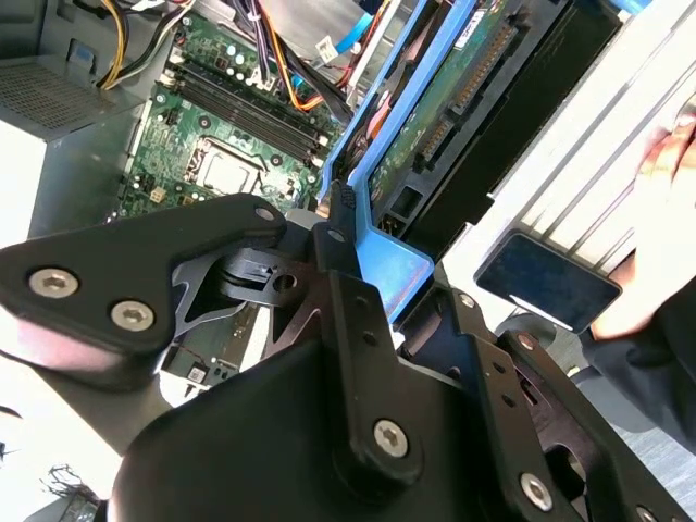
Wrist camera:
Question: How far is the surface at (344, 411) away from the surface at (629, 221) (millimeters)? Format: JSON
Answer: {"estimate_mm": 506}

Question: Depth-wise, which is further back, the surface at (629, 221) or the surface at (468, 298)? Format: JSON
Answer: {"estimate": "surface at (629, 221)"}

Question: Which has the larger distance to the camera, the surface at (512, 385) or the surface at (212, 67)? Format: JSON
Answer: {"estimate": "surface at (212, 67)"}

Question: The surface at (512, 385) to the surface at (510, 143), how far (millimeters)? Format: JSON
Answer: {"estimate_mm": 64}

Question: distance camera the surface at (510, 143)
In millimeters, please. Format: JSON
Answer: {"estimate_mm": 116}

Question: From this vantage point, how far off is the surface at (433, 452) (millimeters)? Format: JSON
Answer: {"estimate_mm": 72}

